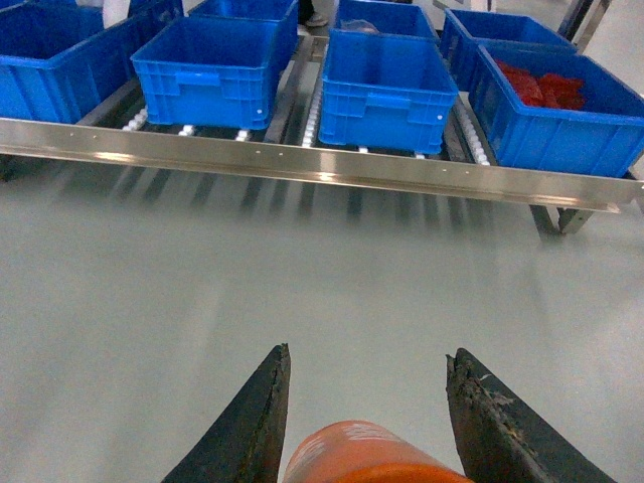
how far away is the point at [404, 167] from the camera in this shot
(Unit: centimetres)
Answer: The depth is 100.3cm.
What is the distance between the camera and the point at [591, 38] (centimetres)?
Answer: It's about 145.9cm away.
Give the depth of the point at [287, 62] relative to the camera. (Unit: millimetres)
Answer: Close to 1405mm.
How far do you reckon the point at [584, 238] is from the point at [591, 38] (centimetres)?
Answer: That's roughly 75.5cm.
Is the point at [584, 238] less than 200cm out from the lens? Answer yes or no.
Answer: yes
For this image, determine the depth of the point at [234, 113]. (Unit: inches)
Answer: I'd say 41.0in.
